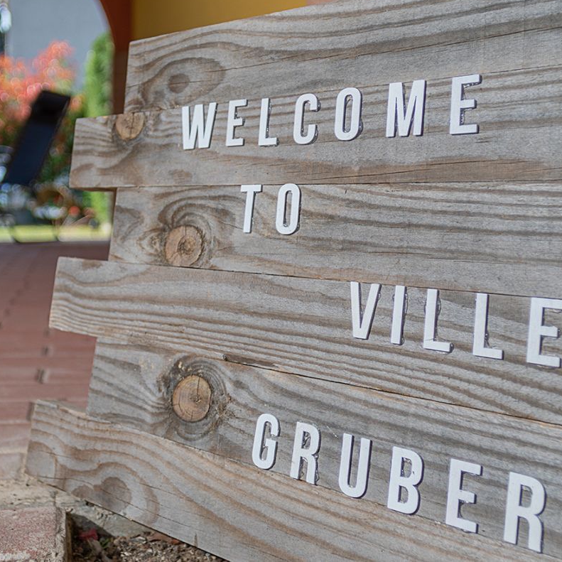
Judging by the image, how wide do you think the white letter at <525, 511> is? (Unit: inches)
about 1.0 in
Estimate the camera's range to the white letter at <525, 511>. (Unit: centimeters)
about 85.2 cm
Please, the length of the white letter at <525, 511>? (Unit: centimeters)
about 4.8 cm
